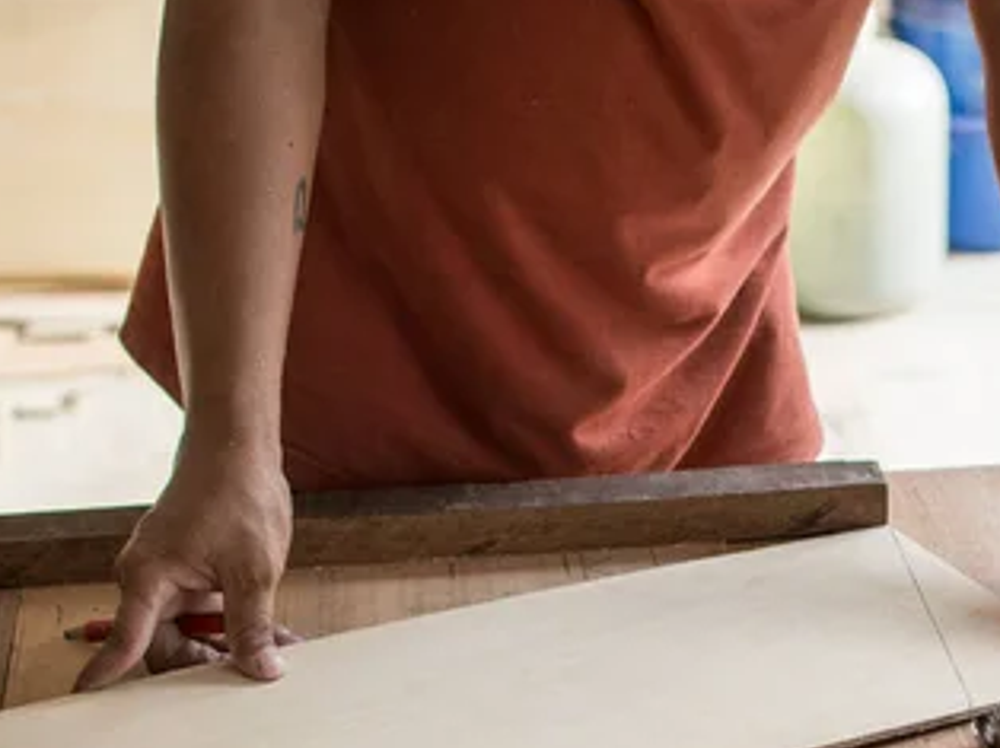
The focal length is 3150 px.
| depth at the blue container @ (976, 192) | 487 centimeters |
